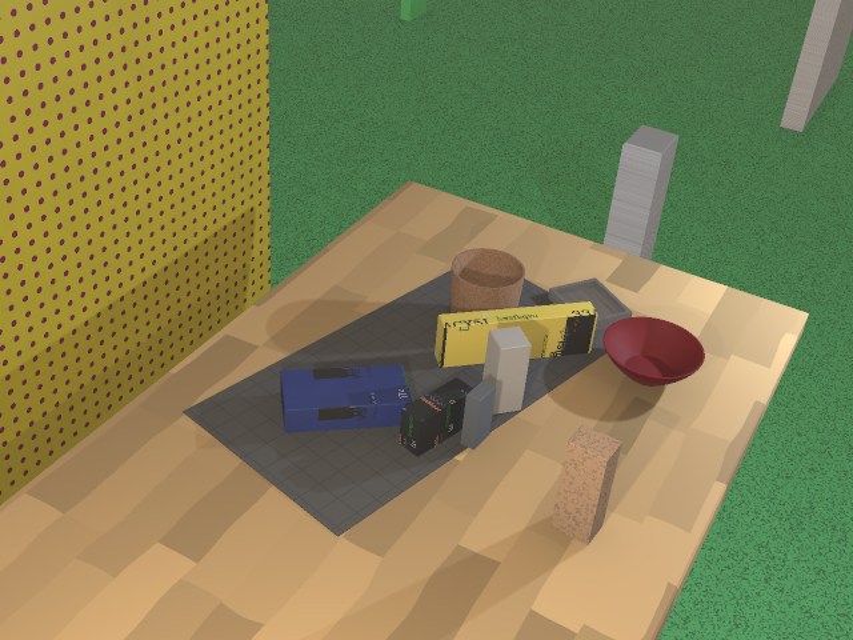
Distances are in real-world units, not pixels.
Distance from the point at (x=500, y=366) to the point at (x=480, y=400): 0.054 metres
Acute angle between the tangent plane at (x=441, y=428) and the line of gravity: 0 deg
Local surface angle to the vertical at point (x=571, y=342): 0 deg
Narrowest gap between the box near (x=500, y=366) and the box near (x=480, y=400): 0.025 metres
